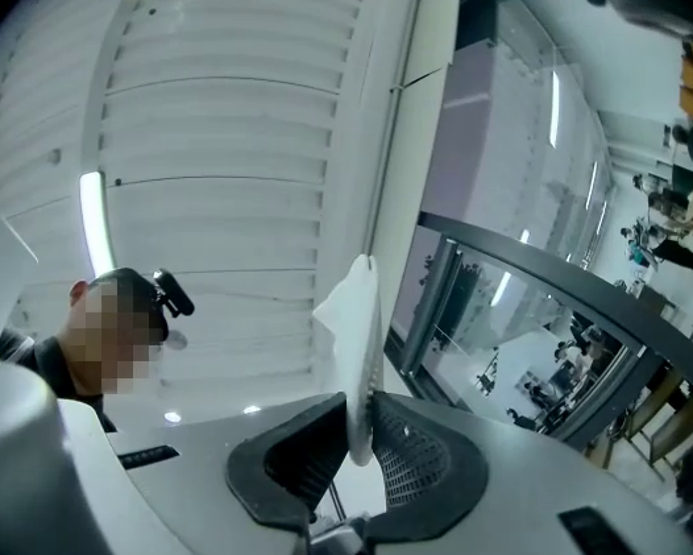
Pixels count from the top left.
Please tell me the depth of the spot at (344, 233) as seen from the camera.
Around 138.1 cm
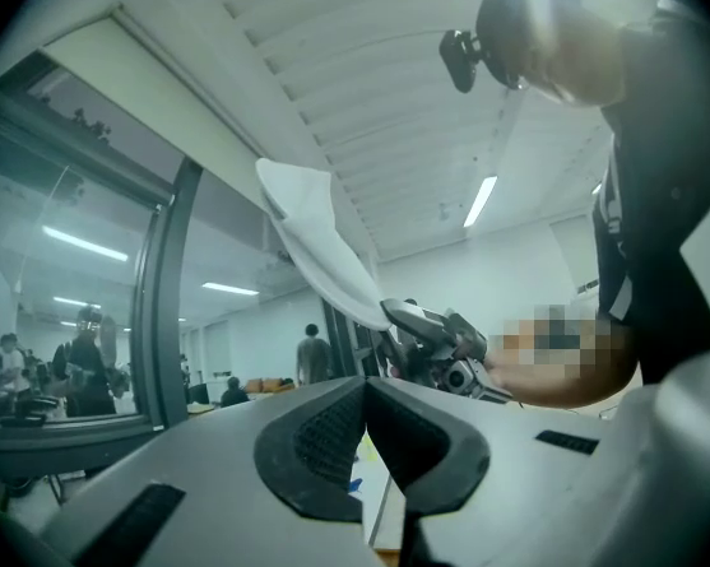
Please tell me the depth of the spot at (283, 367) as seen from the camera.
Around 396.9 cm
